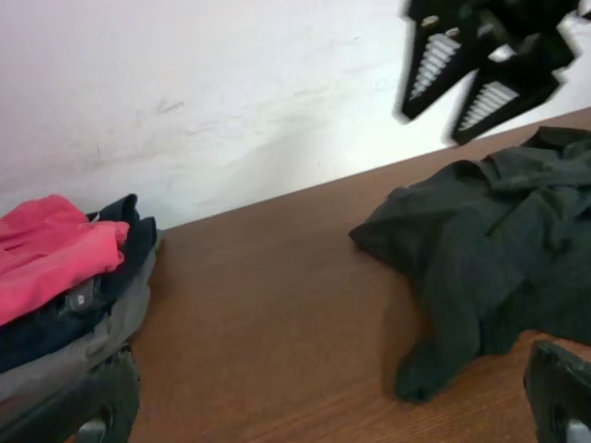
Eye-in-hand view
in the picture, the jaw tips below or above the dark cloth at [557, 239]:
below
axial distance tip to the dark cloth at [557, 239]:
9.3in
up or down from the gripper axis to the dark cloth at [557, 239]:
down
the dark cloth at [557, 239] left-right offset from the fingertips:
7.7in to the right
